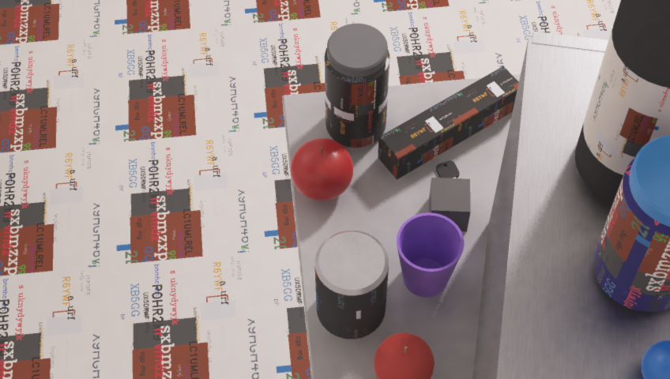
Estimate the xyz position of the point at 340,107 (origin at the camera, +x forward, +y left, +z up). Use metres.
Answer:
(1.291, -0.006, 0.092)

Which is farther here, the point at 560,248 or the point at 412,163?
the point at 412,163

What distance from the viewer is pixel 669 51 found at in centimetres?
77.2

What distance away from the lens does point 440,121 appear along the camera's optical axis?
1321 millimetres

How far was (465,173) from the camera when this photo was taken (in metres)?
1.335

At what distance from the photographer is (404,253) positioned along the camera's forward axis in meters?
1.238

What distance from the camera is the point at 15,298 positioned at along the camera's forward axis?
7.232 feet

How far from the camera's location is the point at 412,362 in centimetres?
114.9

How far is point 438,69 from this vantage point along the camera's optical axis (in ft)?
8.196

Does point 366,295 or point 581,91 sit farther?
point 366,295

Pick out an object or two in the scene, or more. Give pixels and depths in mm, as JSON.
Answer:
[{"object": "box", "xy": [448, 122], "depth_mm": 1320}, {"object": "block", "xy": [451, 200], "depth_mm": 1265}]

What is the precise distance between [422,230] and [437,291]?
69 millimetres

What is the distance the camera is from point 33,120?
242.9 cm

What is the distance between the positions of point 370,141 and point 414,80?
1158 millimetres

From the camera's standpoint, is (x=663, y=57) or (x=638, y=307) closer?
(x=663, y=57)

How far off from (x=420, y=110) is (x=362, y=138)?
95mm

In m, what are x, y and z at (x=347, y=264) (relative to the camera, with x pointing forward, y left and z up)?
(1.147, -0.012, -0.074)

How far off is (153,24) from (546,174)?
1755 mm
